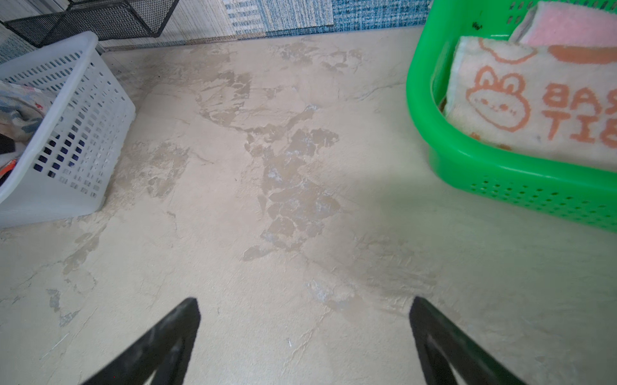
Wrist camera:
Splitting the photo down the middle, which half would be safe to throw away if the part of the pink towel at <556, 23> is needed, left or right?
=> left
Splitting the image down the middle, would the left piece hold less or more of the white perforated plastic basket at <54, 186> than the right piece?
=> more
